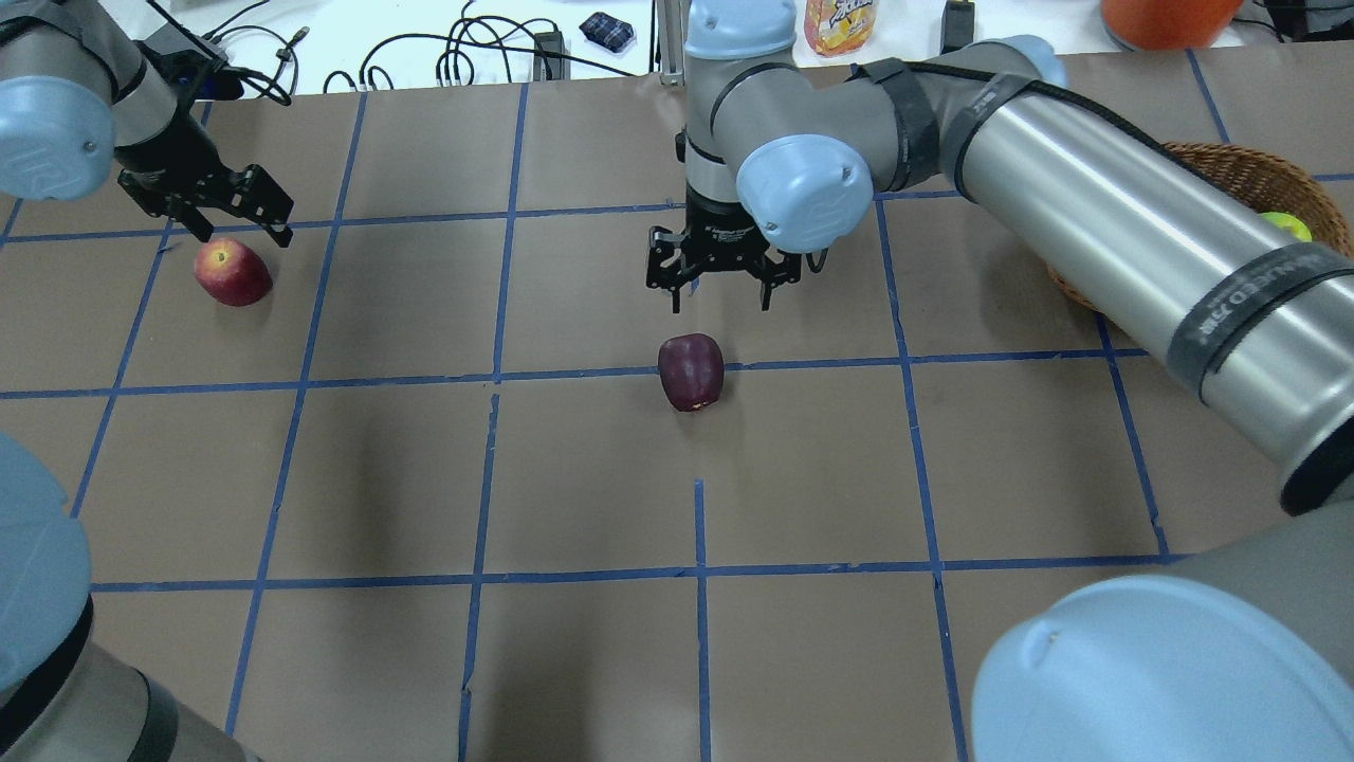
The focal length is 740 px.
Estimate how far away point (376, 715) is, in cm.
74.3
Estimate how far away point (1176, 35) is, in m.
1.09
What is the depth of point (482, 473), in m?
0.84
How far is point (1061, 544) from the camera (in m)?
0.78
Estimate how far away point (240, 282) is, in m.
0.92
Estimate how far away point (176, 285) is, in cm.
98.1
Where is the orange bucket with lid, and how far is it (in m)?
(1154, 25), 1.101 m
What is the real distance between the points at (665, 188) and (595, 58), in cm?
35.8
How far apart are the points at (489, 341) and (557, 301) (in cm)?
9.9
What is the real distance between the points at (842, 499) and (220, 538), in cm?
69.7
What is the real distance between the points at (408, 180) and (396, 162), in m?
0.04
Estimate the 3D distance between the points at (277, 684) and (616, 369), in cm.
48.9
